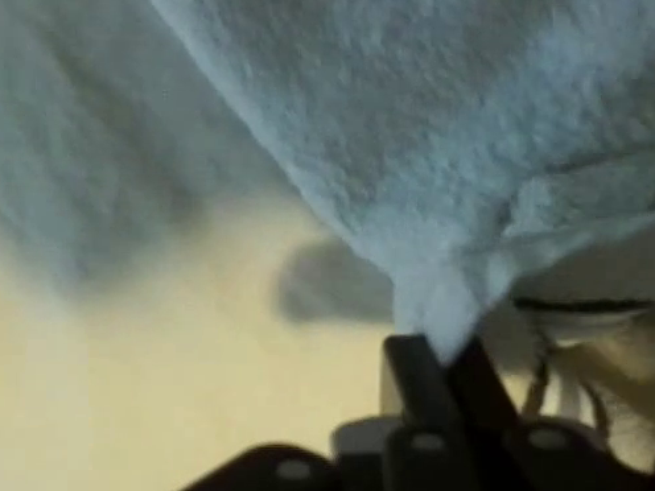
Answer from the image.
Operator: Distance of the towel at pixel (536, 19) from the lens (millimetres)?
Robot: 200 millimetres
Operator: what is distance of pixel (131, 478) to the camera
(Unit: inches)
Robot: 10.8 inches
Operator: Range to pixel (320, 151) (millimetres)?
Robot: 204 millimetres
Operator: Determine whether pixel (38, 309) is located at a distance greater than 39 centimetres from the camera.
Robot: no
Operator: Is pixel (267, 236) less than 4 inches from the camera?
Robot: no
